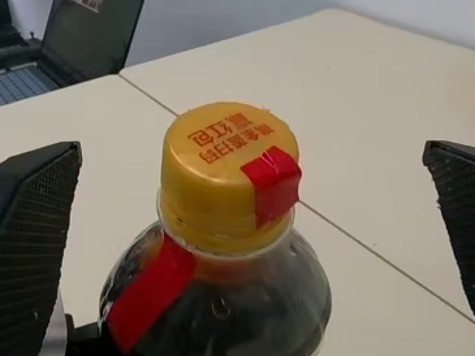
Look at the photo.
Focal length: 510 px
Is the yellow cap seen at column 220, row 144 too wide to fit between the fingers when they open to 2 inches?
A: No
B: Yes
A
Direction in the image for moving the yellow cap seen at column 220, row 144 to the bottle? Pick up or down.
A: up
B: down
B
